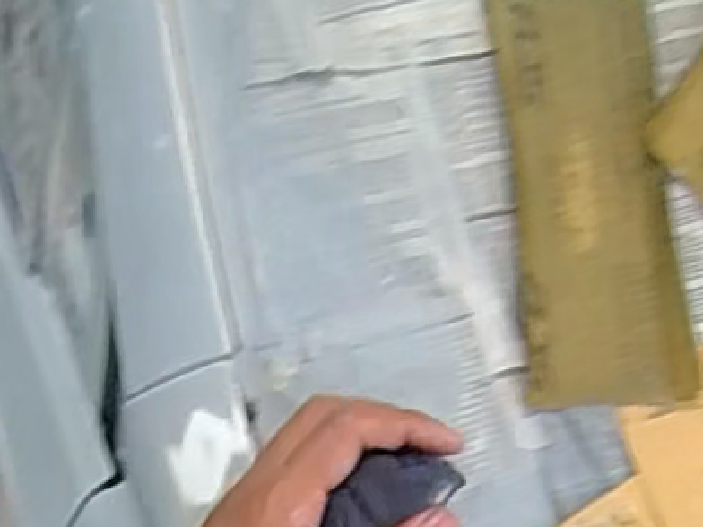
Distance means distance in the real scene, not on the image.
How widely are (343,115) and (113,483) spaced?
0.24 meters

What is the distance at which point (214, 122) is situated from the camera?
0.56 m

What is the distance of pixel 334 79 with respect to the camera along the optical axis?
0.57 meters

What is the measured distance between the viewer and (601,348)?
535 mm

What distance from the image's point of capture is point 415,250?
541 millimetres

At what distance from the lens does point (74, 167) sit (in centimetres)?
67.3

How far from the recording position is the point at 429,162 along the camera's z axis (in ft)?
1.82

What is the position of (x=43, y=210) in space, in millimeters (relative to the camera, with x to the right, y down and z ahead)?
(-200, -34, 699)

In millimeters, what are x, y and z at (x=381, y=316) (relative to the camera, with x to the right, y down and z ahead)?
(15, 27, 533)

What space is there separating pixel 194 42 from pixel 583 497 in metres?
0.31

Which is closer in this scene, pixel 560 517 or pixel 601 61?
pixel 560 517

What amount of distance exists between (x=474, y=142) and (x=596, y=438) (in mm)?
165

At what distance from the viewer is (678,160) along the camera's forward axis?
1.832ft

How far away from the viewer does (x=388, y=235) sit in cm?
54.2

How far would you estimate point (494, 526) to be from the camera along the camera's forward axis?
512 millimetres

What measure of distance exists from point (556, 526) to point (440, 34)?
0.26 meters

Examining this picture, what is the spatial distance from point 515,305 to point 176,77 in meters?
0.21

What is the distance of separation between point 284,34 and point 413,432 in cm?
25.0

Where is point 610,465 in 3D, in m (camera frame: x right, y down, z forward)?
(0.129, 0.100, 0.522)
